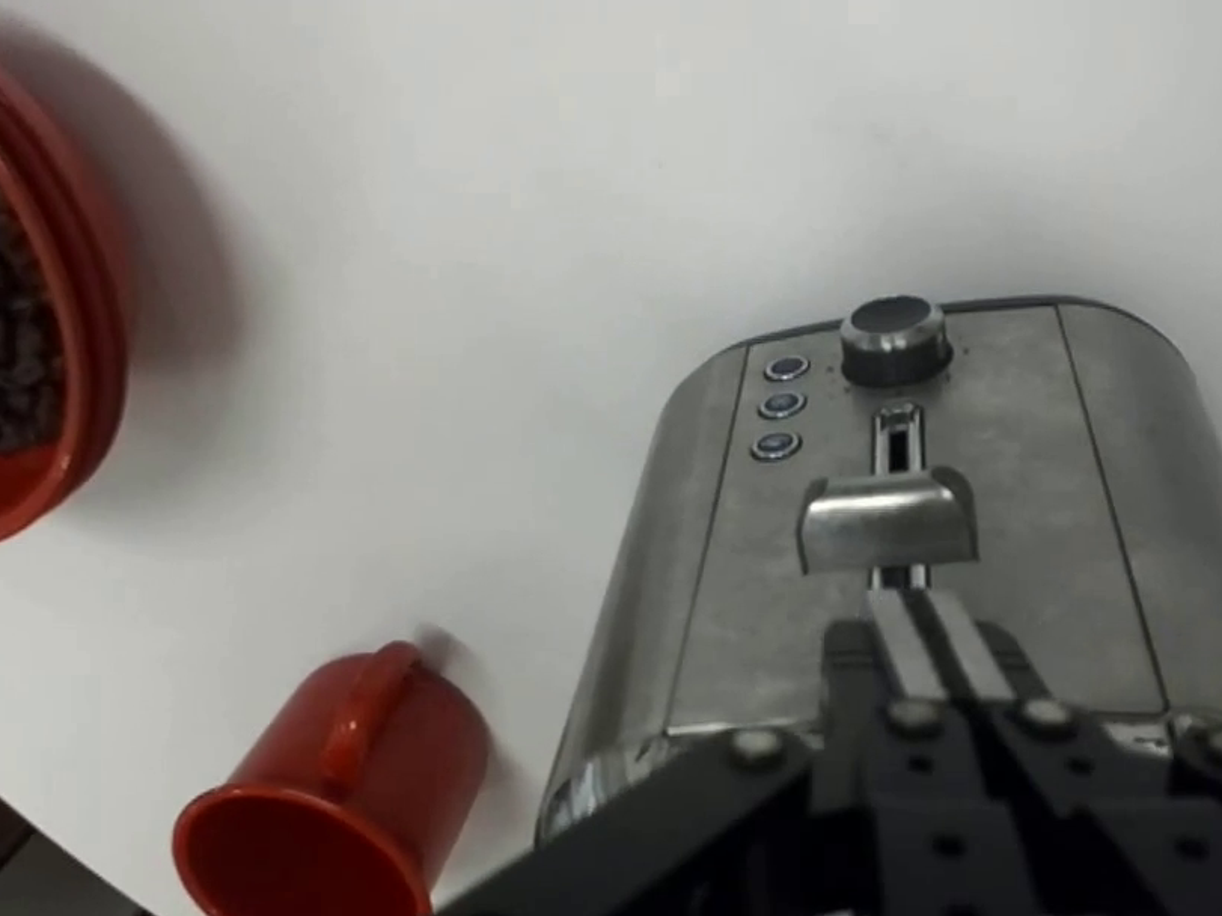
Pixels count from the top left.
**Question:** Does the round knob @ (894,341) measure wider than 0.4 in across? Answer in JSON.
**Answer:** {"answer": true}

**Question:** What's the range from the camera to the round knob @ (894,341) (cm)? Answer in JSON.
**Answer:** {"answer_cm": 25.0}

